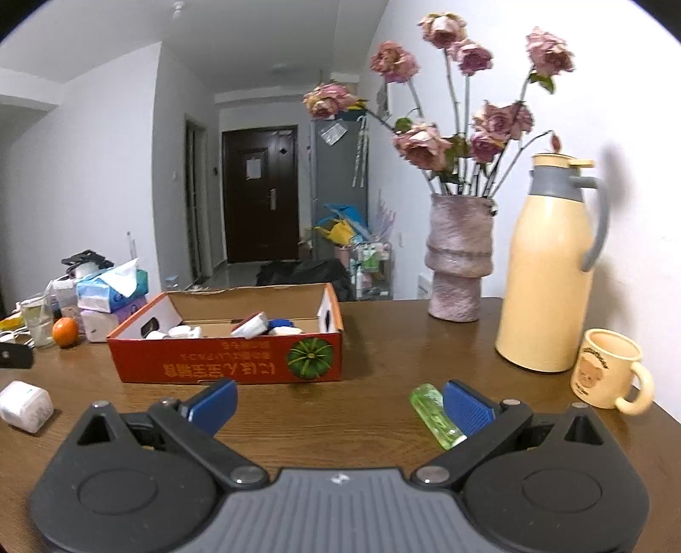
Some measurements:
Does the green bottle near x=432, y=415 appear deeper in the image than the spot at x=409, y=266?

nope

Estimate the distance from the camera to the spot at x=517, y=515.

4.0 centimeters

How far away from the viewer does the spot at x=412, y=212 sit?

166.0 centimeters

Tell which is farther away: the spot at x=216, y=180 or the spot at x=428, y=517.

the spot at x=216, y=180

Please tell me the depth of the spot at x=236, y=305 as seen from the camera.

57.9 centimeters

Is the camera more than 67 centimeters away from the spot at x=427, y=458?

nope

